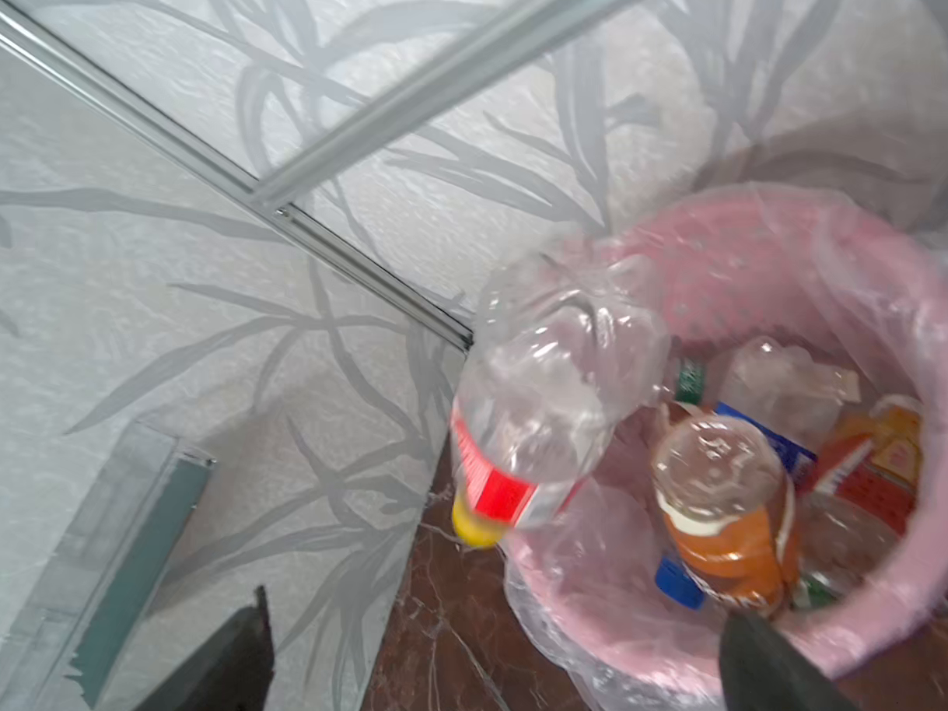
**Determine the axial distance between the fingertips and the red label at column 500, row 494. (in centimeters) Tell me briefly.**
Around 16.4 cm forward.

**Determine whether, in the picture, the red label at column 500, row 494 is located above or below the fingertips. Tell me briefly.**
The red label at column 500, row 494 appears above the fingertips in the picture.

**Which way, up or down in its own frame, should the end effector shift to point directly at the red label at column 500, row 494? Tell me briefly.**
The gripper should go down.

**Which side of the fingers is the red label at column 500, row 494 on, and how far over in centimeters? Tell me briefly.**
About 0.9 cm right.

